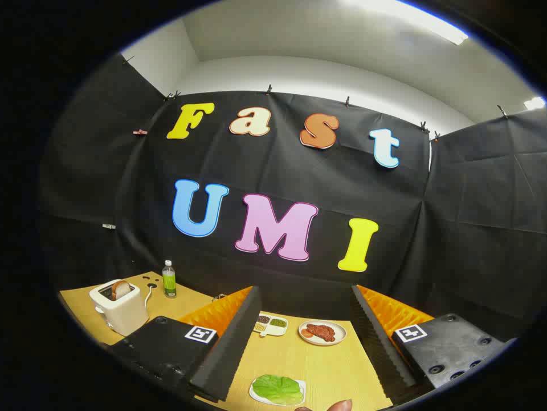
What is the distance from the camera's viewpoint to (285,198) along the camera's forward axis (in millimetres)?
864

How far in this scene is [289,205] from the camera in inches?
33.70

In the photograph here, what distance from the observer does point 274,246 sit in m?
0.839

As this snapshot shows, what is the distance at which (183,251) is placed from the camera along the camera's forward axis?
0.896 m

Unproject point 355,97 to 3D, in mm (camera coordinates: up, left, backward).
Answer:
(826, -492, -947)

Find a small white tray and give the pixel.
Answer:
[252, 393]

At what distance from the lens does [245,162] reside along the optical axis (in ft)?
2.998

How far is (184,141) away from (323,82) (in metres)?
1.009

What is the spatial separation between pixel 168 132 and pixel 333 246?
128.3 centimetres

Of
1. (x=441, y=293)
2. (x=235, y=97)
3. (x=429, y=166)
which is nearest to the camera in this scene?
(x=441, y=293)

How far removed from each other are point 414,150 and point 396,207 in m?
0.425

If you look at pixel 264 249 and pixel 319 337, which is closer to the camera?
pixel 319 337

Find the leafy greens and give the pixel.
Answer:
(277, 388)

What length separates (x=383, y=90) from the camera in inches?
37.16

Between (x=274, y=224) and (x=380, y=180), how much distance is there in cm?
58.2

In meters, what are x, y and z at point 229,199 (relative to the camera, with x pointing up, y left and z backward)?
(0.034, 0.214, -0.896)

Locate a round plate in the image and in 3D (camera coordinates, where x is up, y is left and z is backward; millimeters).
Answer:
(337, 330), at (-584, -231, -565)

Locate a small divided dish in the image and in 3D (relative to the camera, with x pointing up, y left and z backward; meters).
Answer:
[270, 325], at (-0.537, 0.037, -0.599)

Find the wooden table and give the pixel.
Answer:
(333, 370)

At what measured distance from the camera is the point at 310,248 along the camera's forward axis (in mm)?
819

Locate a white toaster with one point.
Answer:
(121,308)

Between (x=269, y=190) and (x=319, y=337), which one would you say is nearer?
(x=319, y=337)

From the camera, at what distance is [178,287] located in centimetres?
79.1
